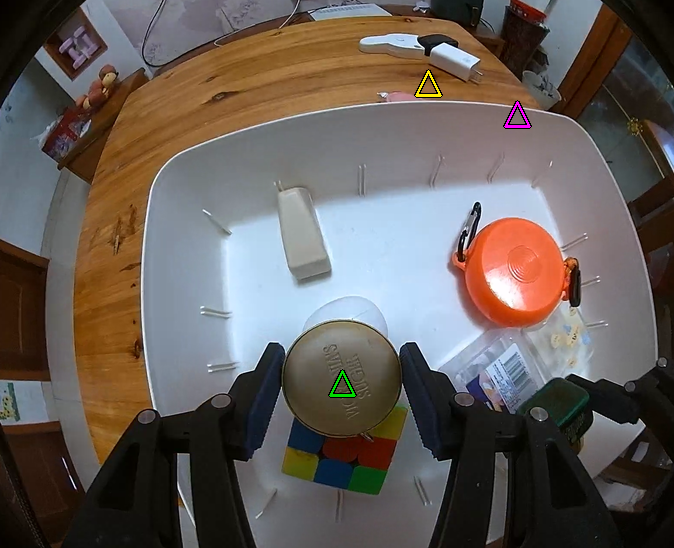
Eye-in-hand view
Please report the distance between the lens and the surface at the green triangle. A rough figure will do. 10 centimeters
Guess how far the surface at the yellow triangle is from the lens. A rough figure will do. 23 centimeters
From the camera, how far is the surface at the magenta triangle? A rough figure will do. 12 centimeters
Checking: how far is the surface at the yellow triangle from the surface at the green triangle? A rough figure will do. 31 centimeters
